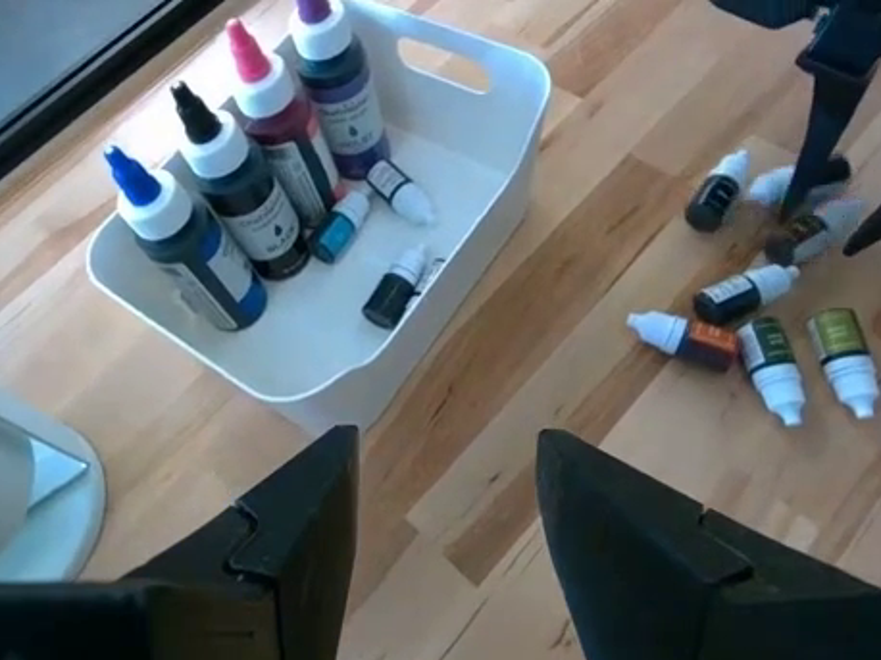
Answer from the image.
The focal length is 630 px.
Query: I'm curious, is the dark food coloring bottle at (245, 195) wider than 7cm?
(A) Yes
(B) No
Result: (B) No
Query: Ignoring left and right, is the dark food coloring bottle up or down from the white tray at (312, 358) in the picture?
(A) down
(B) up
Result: (B) up
